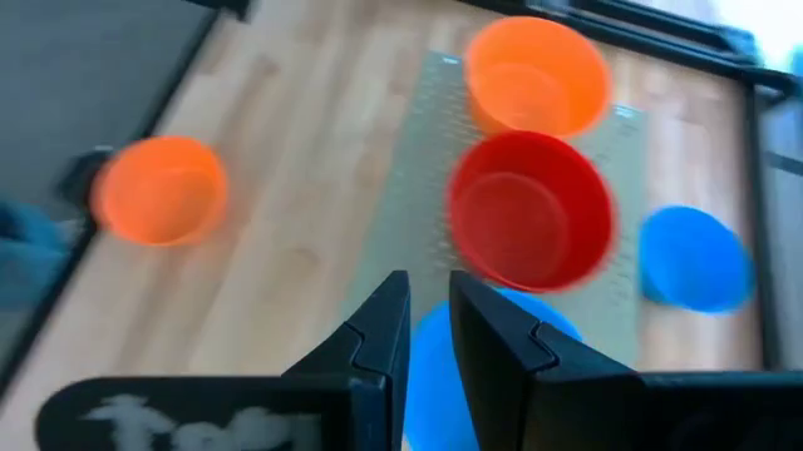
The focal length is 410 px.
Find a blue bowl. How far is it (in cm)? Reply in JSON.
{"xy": [695, 264], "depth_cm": 47.6}
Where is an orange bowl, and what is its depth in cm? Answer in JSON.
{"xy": [159, 186], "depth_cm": 44.3}
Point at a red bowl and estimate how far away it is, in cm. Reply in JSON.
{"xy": [531, 211], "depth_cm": 32.2}
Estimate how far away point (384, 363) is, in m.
0.060
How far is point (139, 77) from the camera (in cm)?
141.0
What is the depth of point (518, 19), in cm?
33.5
